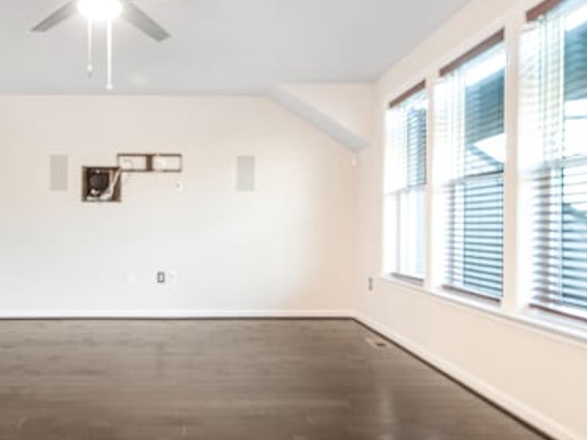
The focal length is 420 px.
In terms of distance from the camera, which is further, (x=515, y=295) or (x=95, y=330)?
(x=95, y=330)

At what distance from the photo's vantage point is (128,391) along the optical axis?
2.74 metres

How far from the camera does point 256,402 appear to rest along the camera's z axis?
8.97 feet

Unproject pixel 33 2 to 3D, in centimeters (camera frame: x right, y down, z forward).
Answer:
(-184, -154, 271)

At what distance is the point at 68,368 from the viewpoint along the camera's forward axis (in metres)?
3.12

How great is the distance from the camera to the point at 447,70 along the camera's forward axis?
3691 millimetres

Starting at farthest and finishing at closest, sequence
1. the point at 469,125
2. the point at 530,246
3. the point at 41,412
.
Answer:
the point at 469,125
the point at 530,246
the point at 41,412

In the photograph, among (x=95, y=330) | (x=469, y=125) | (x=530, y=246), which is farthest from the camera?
(x=95, y=330)

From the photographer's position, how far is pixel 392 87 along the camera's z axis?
15.2ft

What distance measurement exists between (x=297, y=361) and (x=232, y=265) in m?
1.90

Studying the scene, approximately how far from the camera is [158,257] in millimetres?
5042

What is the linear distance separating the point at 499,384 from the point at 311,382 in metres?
1.18

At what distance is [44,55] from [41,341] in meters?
2.78

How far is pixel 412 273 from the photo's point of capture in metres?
4.43

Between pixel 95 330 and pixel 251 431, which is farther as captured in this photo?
pixel 95 330

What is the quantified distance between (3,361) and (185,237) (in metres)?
2.45

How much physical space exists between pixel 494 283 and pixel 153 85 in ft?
12.6

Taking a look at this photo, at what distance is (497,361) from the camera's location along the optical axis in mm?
3001

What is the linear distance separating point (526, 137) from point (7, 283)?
533cm

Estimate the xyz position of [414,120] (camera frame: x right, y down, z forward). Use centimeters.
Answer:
(109, -95, 438)

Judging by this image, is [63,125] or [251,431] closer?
[251,431]

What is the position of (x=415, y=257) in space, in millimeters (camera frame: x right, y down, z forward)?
(1113, 373, 4381)

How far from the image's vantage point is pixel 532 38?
2.85 meters
